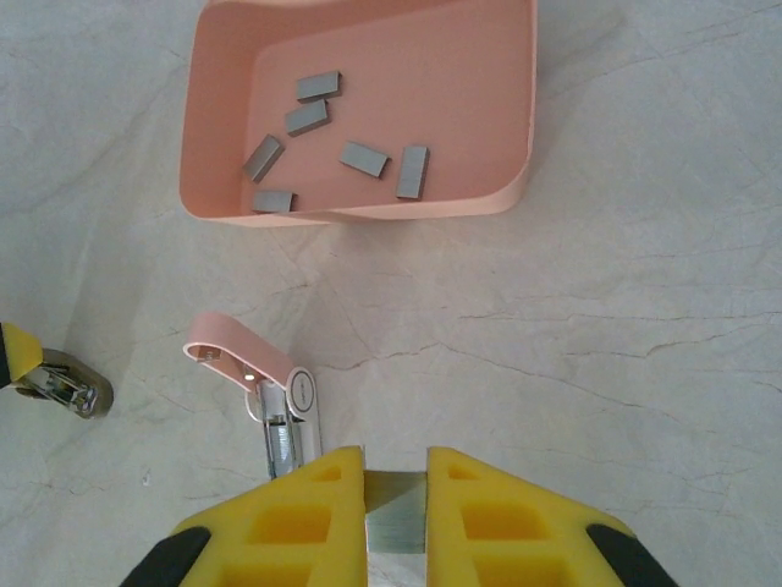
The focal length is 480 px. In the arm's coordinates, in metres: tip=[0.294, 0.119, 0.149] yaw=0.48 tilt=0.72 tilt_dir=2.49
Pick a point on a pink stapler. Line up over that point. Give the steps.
Pink stapler: pixel (263, 367)
Going straight down, the gripper lands at: (393, 476)
Error right in the picture ≈ -0.099 m
Error up in the picture ≈ 0.026 m
Picture right, in the arm's axes = (cos(yaw), sin(yaw)) = (cos(0.48), sin(0.48)) = (0.887, 0.462)
Picture up, in the arm's axes = (-sin(yaw), cos(yaw)) = (-0.462, 0.887)
Move = error right · picture right + error up · picture up = -0.099 · (0.887, 0.462) + 0.026 · (-0.462, 0.887) = (-0.100, -0.023) m
New position = tip + move = (0.294, 0.119) + (-0.100, -0.023) = (0.194, 0.096) m
Distance to move = √((-0.100)² + (-0.023)²) = 0.103 m
Lined up before moving (within 0.02 m)? 0.103 ≥ 0.02, so no
